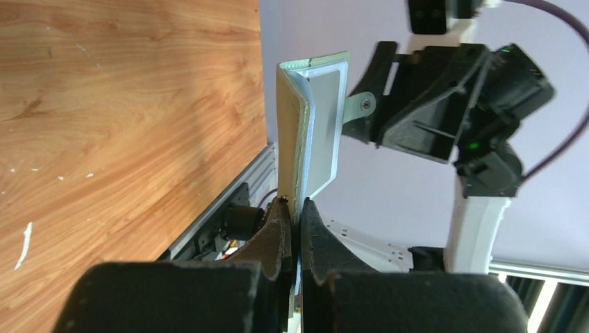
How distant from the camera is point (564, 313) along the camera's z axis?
8.516ft

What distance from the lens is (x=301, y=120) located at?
0.114m

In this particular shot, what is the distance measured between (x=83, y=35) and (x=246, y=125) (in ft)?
1.230

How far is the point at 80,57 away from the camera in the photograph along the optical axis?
0.250 m

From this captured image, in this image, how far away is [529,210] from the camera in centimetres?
72.2

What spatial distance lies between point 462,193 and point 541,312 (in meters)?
3.519

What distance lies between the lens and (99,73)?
26.8 centimetres

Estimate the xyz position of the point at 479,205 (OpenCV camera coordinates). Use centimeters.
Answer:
(23.1, 4.6, 38.3)

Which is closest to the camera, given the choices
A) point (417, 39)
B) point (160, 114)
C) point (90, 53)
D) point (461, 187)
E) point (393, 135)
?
point (393, 135)

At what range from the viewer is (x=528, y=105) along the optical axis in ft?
1.003

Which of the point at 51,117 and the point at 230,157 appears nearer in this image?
the point at 51,117

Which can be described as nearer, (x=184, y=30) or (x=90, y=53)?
(x=90, y=53)

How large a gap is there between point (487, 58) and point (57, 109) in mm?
347

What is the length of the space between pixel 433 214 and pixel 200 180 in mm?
615

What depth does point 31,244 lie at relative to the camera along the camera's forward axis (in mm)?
225

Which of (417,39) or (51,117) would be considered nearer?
(51,117)

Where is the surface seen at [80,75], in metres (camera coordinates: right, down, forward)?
(-0.186, -0.079, 0.251)

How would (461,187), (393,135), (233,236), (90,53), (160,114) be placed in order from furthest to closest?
(233,236) > (461,187) > (160,114) > (90,53) > (393,135)

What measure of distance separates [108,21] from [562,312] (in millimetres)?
3683

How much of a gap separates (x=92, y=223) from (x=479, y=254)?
481 mm

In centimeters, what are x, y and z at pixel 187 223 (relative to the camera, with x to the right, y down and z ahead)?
(-16.1, 7.8, 43.1)

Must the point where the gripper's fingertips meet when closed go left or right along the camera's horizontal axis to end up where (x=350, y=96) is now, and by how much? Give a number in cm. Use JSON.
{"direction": "right", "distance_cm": 4.6}

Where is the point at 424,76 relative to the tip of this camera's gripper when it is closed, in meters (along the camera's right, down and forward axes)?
(0.116, -0.103, 0.125)

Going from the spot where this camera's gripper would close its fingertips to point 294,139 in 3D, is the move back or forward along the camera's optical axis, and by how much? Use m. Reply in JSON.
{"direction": "back", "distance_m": 0.029}

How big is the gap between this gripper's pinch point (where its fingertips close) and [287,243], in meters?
0.058

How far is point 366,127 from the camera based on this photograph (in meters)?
0.287

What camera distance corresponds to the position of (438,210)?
0.784 meters
